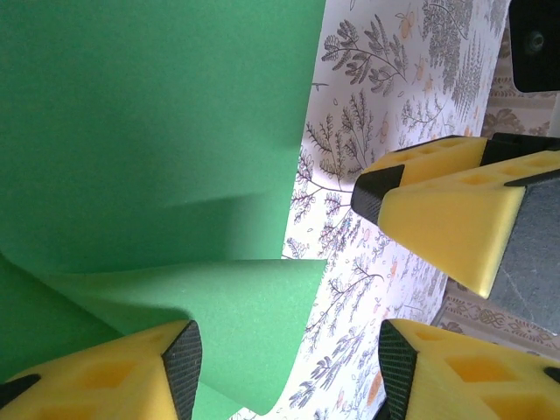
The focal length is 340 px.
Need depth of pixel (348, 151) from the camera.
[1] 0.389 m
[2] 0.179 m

[2]

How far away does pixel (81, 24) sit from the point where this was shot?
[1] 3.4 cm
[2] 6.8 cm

[2]

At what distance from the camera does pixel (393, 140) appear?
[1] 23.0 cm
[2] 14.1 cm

[1]

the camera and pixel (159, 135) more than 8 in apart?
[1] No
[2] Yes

[1]

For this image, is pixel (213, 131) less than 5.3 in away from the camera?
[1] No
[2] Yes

[2]

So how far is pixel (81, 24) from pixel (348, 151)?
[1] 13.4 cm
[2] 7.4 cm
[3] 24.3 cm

[1]

